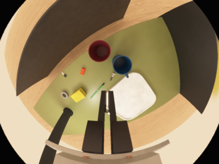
Query: Quick one: the surface at (70, 108) nearer the lens than the cup @ (99, 51)? Reply YES or NO.
Result: NO.
Query: Quick one: the bolt @ (112, 76) nearer the lens than the tray @ (131, 96)? Reply YES or NO.
Result: YES.
Query: What's the camera's distance to the sponge @ (78, 94)? (in cm)
Result: Looking through the camera, the sponge @ (78, 94) is about 38.9 cm away.
Query: Of the two, the mug @ (122, 64) and the pencil @ (97, 90), which is closest to the camera?
Result: Between the mug @ (122, 64) and the pencil @ (97, 90), the one more in the foreground is the mug.
Query: Compute the depth of the key @ (64, 75) in camera coordinates. (in cm)
Result: The key @ (64, 75) appears at a camera distance of 38.0 cm.
Query: How far away does the surface at (79, 38) sit from the point where this was shot? (in cm)
Result: The estimated depth of the surface at (79, 38) from the camera is 70.1 cm.
Query: Estimate the camera's range to the surface at (69, 74). (in cm)
Result: The distance between the camera and the surface at (69, 74) comes out to 38.4 cm.
